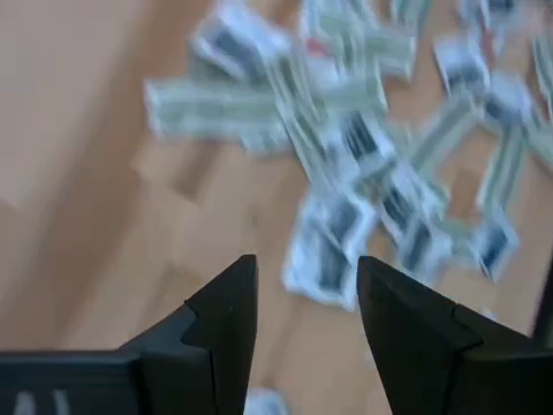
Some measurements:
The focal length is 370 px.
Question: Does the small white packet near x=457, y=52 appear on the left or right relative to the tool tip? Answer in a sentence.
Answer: With the gripper as reference, the small white packet near x=457, y=52 sits to the right.

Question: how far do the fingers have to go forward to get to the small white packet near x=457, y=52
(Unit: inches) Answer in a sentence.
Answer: The remaining forward travel before the fingers are even with the small white packet near x=457, y=52 is 9.9 in.

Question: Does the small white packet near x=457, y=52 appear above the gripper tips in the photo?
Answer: Yes.

